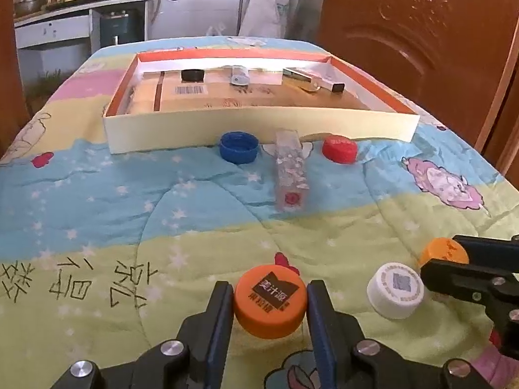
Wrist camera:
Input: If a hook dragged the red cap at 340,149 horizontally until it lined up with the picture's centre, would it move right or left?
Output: left
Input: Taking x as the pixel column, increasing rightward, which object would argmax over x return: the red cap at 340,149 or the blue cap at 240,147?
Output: the red cap
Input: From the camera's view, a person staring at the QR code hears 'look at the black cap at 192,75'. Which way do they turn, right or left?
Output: left
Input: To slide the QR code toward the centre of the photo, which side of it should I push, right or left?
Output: right
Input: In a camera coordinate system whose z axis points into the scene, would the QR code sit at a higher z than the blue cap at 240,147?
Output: no
